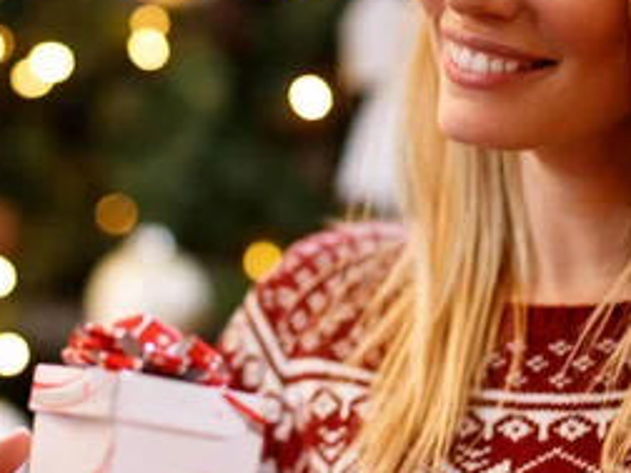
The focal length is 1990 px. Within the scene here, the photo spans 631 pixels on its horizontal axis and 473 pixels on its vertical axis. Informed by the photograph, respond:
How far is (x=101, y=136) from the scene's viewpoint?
12.6 feet

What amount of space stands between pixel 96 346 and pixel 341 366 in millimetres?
521

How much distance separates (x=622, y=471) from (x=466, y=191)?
1.15 ft

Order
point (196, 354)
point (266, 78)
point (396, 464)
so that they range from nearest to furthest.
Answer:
point (196, 354) → point (396, 464) → point (266, 78)

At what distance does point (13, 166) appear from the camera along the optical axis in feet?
12.7

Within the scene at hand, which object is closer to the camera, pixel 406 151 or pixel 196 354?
pixel 196 354

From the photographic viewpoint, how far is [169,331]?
154 centimetres

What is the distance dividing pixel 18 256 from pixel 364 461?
6.69ft

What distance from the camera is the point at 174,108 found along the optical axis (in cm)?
369

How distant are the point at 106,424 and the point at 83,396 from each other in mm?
28

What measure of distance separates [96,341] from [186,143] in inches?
85.3

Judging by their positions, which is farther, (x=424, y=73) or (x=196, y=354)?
(x=424, y=73)

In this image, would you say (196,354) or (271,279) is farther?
(271,279)

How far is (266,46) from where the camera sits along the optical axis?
384 cm

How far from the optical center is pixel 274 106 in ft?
12.6

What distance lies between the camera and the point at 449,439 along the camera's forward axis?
1860 millimetres

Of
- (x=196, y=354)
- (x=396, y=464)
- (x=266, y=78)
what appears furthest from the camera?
(x=266, y=78)

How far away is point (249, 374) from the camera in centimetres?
203

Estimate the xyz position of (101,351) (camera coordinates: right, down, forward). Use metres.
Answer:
(-0.16, 0.09, 1.50)

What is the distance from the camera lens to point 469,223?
199 cm

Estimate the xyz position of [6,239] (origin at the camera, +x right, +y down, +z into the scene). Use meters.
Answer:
(-0.60, 0.01, 3.81)

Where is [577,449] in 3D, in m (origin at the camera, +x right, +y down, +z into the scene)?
(0.23, 0.19, 1.82)

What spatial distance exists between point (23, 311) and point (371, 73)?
2.80ft
